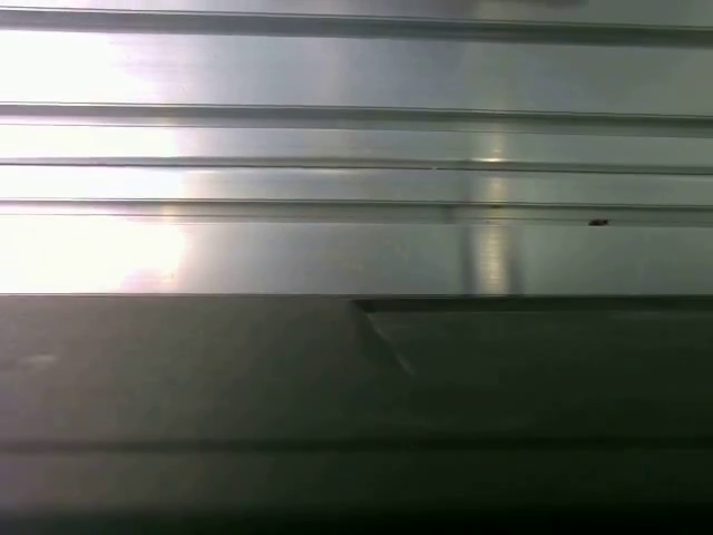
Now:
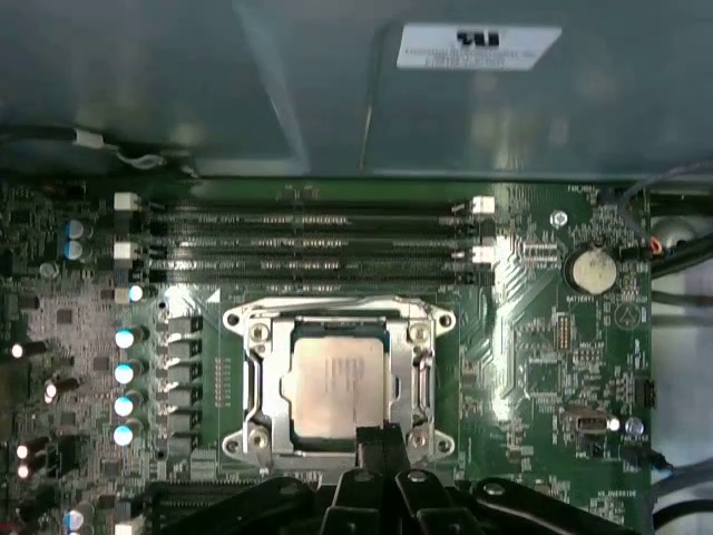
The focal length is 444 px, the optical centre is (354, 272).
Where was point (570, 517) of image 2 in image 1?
on the gripper
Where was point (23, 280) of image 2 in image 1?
out of view
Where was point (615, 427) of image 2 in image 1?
out of view
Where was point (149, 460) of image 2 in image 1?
out of view
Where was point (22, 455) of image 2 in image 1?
out of view
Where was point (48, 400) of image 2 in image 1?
out of view
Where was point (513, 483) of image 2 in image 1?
on the gripper
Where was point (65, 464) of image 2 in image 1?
out of view
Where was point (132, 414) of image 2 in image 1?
out of view
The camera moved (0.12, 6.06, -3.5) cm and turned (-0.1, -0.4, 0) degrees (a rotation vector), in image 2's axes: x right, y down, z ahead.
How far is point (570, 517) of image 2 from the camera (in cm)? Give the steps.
In image 1: it moves with the camera, so can't triangulate
Depth by eye ≈ 9.6 cm
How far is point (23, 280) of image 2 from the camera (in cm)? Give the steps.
In image 1: out of view, so can't triangulate
Depth by eye ≈ 19.3 cm
